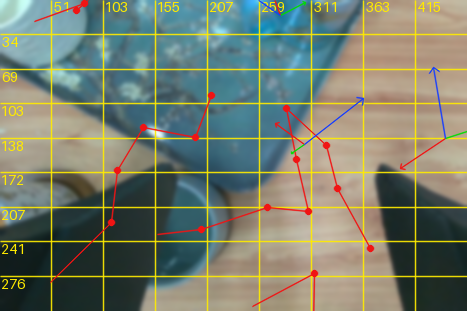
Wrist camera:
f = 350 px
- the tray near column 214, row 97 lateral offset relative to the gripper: 7.6 cm left.
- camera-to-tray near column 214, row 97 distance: 39.3 cm.
